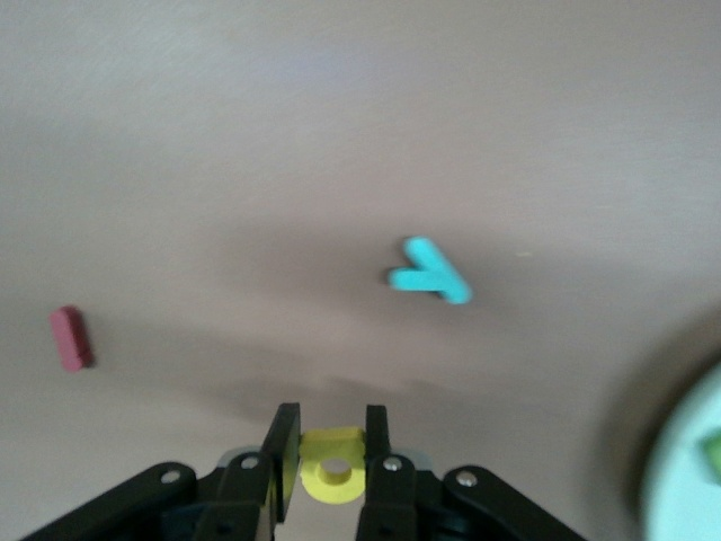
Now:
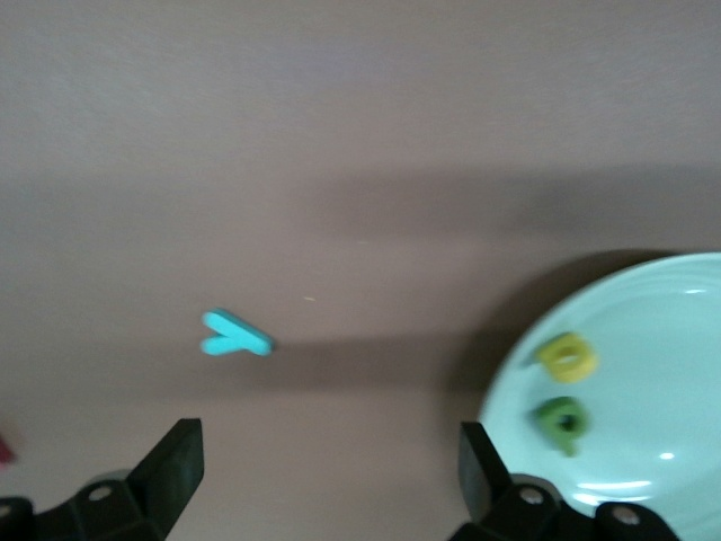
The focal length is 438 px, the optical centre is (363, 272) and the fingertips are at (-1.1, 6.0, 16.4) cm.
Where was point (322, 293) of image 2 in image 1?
[539, 252]
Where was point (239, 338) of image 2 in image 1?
[439, 275]
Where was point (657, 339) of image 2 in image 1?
out of view
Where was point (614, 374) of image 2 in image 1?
out of view
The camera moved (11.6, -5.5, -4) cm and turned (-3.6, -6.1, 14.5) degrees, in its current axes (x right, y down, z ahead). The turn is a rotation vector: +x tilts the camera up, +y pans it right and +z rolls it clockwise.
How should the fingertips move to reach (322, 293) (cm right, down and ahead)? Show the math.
Same point in image 1: (539, 252)
Lens distortion: small
Corrected for the turn = (539, 252) rotated by (3.6, 6.1, -14.5) degrees = (582, 171)
Disparity in x = 582 - 322 = 260 px
Pixels from centre = 582 - 363 = 219 px
Depth = (focal length * move right - pixels from centre * move ahead) / disparity = (438 * 11.6 - 219 * (-4)) / 260 = (5080.8 - (-876)) / 260 = 5956.8 / 260 = 22.9 cm
Right of the camera = (x - centre x) * depth / focal length = (322 - 363) * 22.9 / 438 = -2.1 cm
Down from the camera = (y - centre y) * depth / focal length = (293 - 272) * 22.9 / 438 = 1.1 cm
From the fingertips = (right, down, depth) - fingertips = (-2.1, 1.1, 22.9) - (-1.1, 6.0, 16.4) = (-1.0, -4.9, 6.5) cm
Between the fingers? no
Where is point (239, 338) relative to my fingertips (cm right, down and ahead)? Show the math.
Same point in image 1: (439, 275)
Lens distortion: small
Corrected for the turn = (439, 275) rotated by (3.6, 6.1, -14.5) degrees = (483, 222)
Disparity in x = 483 - 239 = 244 px
Pixels from centre = 483 - 363 = 120 px
Depth = (focal length * move right - pixels from centre * move ahead) / disparity = (438 * 11.6 - 120 * (-4)) / 244 = (5080.8 - (-480)) / 244 = 5560.8 / 244 = 22.8 cm
Right of the camera = (x - centre x) * depth / focal length = (239 - 363) * 22.8 / 438 = -6.5 cm
Down from the camera = (y - centre y) * depth / focal length = (338 - 272) * 22.8 / 438 = 3.4 cm
From the fingertips = (right, down, depth) - fingertips = (-6.5, 3.4, 22.8) - (-1.1, 6.0, 16.4) = (-5.4, -2.6, 6.4) cm
Between the fingers? no
